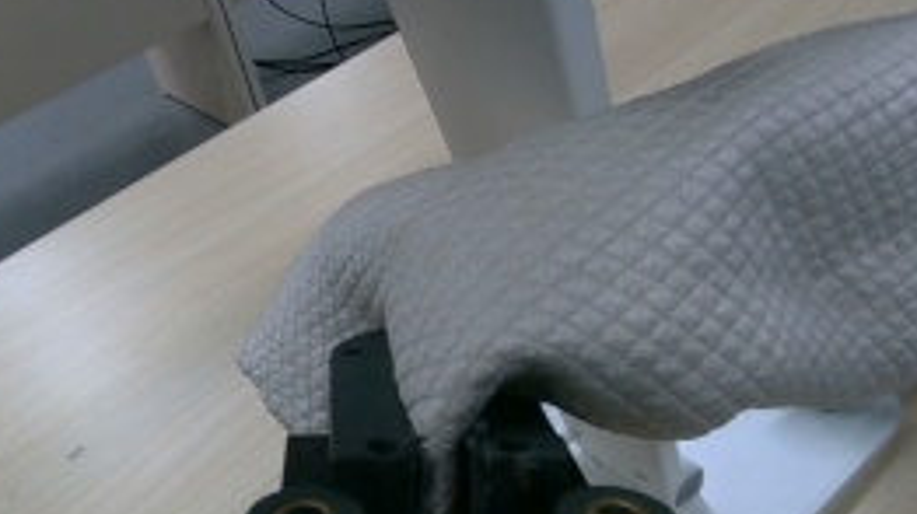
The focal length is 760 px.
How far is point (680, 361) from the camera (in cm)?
8.5
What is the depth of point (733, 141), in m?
0.09
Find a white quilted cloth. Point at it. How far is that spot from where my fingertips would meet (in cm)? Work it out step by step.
Where the fingertips would meet: pixel (417, 390), depth ~ 11.4 cm
White quilted cloth: pixel (701, 260), depth ~ 8.4 cm
Forward = object depth - fingertip depth = 8.4 - 11.4 = -3.0 cm
Right of the fingertips ~ 2.9 cm
Down from the fingertips ~ -1.6 cm
Total distance = sqrt(forward**2 + right**2 + down**2) = sqrt((-3.0)**2 + 2.9**2 + (-1.6)**2) = 4.5 cm
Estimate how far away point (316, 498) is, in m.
0.07
